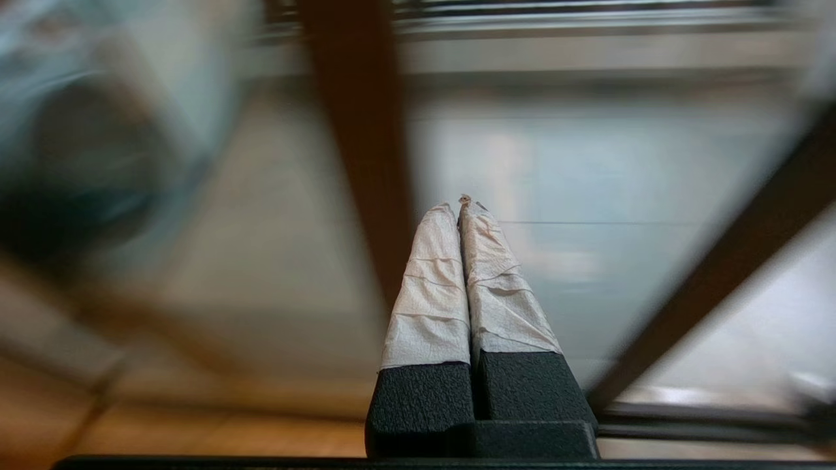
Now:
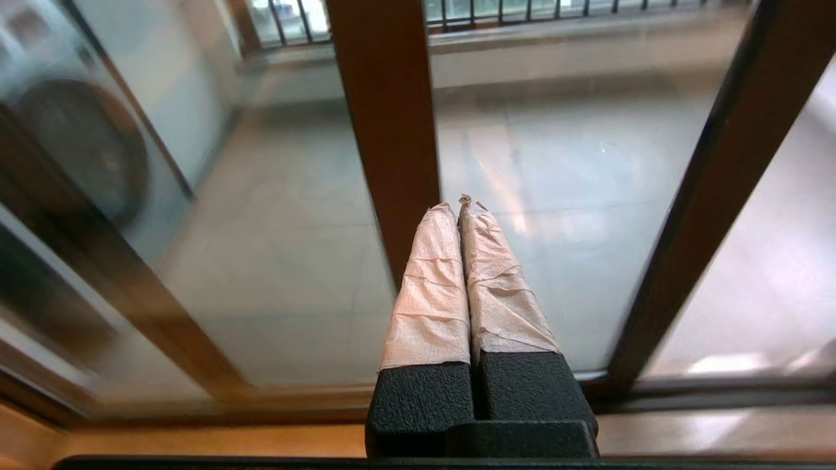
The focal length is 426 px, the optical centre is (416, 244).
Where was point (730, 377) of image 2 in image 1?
[713, 412]
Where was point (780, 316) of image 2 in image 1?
[770, 351]
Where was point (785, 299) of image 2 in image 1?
[777, 333]
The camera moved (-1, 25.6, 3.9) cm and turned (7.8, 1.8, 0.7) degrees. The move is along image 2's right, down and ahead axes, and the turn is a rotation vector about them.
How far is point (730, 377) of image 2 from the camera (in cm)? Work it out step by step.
Match in image 1: (713, 412)
Lens distortion: small
Corrected for the turn = (713, 412) rotated by (-7.8, -1.8, -0.7) degrees = (714, 475)
Shift in y = 475 − 377 = 98 px
Pixels from centre = 475 − 244 = 231 px
Depth = (focal length × move down − pixels from centre × move ahead) / shift = (426 × 25.6 − 231 × 3.9) / 98 = (10905.6 − 900.9) / 98 = 10004.7 / 98 = 102.1 cm
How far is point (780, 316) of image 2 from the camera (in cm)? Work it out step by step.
Match in image 1: (770, 351)
Lens distortion: small
Corrected for the turn = (770, 351) rotated by (-7.8, -1.8, -0.7) degrees = (764, 407)
Shift in y = 407 − 316 = 91 px
Pixels from centre = 407 − 244 = 163 px
Depth = (focal length × move down − pixels from centre × move ahead) / shift = (426 × 25.6 − 163 × 3.9) / 91 = (10905.6 − 635.7) / 91 = 10269.9 / 91 = 112.9 cm
